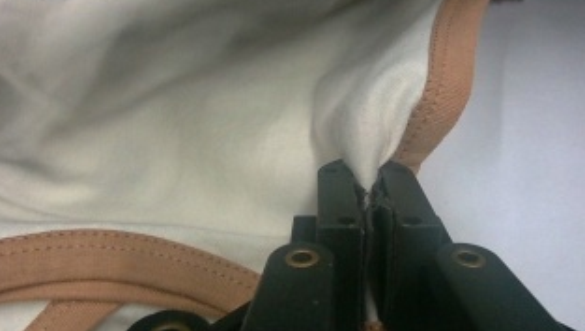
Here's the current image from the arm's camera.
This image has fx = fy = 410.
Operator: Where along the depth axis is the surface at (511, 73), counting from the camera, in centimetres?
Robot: roughly 13.7 cm
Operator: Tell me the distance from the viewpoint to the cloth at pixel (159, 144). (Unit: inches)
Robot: roughly 5.1 in
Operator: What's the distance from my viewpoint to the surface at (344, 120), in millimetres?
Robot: roughly 107 mm
